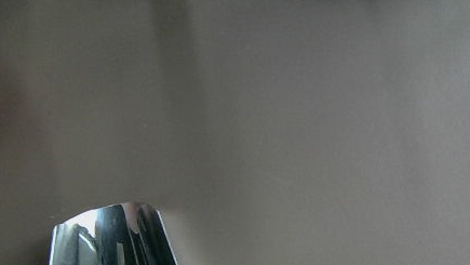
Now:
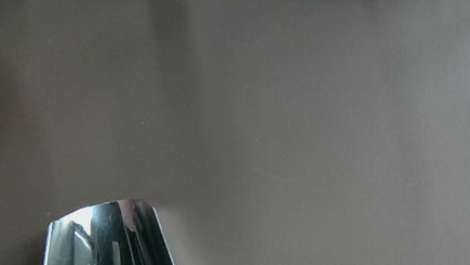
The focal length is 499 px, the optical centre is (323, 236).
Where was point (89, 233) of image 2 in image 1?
[93, 235]
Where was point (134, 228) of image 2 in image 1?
[138, 230]
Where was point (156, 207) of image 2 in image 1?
[159, 209]
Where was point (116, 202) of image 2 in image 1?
[120, 205]
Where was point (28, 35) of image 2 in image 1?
[31, 38]
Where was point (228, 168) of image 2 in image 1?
[231, 170]
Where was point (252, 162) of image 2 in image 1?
[255, 164]
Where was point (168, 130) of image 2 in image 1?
[171, 133]
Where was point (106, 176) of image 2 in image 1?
[110, 179]
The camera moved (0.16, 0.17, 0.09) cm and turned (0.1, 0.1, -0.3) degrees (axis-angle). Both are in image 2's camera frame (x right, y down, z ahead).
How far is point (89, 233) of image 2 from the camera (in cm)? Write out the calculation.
Same point in image 1: (93, 235)
Lens distortion: small
Corrected for the turn = (93, 235) rotated by (-0.1, -0.1, 0.3) degrees = (92, 235)
Disparity in x = 92 - 89 = 3 px, too small to triangulate
Estimated depth: about 33.1 cm
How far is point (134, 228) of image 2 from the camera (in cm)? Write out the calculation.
Same point in image 1: (138, 230)
Lens distortion: small
Corrected for the turn = (138, 230) rotated by (-0.1, -0.1, 0.3) degrees = (137, 230)
Disparity in x = 137 - 134 = 3 px, too small to triangulate
Estimated depth: about 33.3 cm
